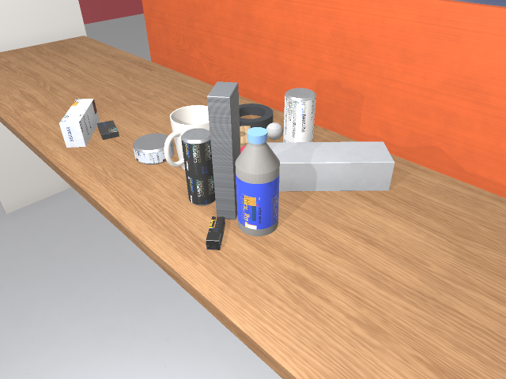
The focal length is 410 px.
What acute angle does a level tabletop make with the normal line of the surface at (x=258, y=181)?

approximately 0°

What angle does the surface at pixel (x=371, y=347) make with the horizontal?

approximately 0°

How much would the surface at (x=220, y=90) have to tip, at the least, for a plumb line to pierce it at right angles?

approximately 0°

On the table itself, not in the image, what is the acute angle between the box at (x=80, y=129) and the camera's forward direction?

approximately 4°

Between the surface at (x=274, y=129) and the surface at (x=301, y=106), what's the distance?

approximately 10.1 cm

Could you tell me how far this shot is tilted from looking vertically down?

approximately 55°

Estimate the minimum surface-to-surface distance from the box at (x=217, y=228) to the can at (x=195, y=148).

approximately 5.6 cm

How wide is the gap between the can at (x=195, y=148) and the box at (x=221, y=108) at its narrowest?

approximately 1.3 cm

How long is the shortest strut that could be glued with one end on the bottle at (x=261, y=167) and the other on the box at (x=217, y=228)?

approximately 2.2 cm

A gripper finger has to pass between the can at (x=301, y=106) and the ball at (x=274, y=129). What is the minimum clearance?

approximately 0.6 cm

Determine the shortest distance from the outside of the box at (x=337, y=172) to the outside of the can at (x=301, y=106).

approximately 7.6 cm

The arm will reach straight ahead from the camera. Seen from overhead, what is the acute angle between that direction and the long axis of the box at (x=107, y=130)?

approximately 25°

